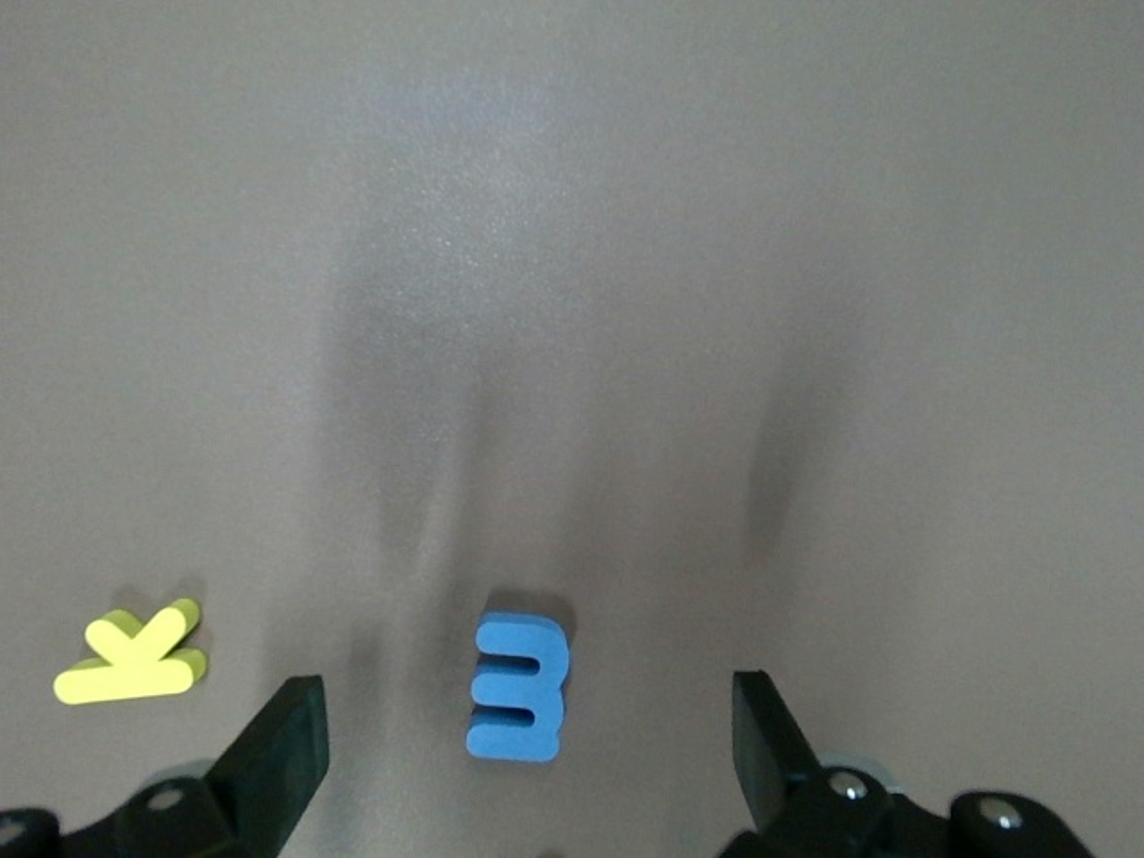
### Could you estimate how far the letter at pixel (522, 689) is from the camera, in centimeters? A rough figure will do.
17 centimeters

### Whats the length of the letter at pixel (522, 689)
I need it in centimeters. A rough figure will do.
4 centimeters

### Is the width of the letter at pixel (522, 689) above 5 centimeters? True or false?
false

